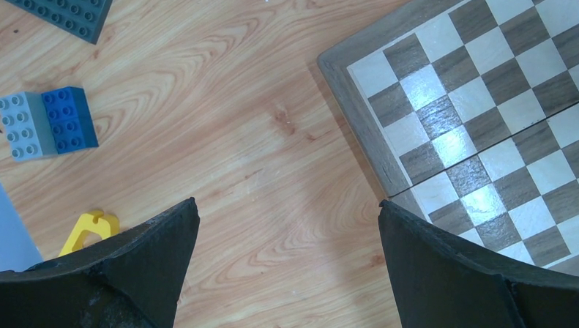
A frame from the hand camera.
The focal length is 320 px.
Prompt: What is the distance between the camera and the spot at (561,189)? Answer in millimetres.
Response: 269 millimeters.

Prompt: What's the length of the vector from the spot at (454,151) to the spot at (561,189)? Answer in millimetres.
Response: 95 millimeters.

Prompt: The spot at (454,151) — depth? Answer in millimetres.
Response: 276 millimeters.

